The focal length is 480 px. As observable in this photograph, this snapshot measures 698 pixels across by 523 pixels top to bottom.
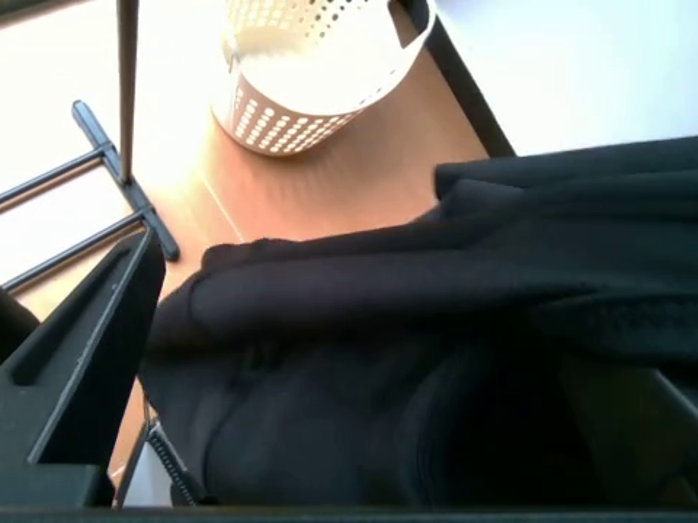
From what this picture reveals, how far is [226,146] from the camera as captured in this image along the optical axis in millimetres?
1127

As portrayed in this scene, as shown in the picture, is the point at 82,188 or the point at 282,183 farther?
the point at 282,183

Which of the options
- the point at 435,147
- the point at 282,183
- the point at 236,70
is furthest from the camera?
the point at 435,147

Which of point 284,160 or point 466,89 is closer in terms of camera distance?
point 284,160

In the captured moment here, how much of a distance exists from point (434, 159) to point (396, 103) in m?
0.195

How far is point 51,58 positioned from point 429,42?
1041 mm

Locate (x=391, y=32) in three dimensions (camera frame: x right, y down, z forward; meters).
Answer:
(0.091, -0.501, 1.043)

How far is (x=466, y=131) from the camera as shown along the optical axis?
1.497 meters

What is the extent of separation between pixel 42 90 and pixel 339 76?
68.1cm

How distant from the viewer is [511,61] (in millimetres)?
1321

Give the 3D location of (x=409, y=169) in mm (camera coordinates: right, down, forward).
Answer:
(167, -265, 1376)

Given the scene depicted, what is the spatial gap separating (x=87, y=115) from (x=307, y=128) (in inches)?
18.57

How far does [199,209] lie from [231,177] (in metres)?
0.114

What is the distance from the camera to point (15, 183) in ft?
2.952

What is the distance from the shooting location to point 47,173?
0.914 metres

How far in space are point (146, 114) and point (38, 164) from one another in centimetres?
25.7

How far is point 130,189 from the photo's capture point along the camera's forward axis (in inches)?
38.77

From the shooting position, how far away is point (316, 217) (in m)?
1.218

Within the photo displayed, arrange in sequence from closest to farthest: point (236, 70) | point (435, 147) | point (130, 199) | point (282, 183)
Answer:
point (236, 70), point (130, 199), point (282, 183), point (435, 147)

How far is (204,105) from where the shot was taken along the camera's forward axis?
1112mm

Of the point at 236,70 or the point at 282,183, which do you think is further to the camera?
the point at 282,183

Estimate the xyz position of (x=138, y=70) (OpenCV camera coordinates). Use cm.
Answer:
(-48.6, -44.3, 104.8)

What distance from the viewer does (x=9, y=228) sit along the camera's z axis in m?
0.888
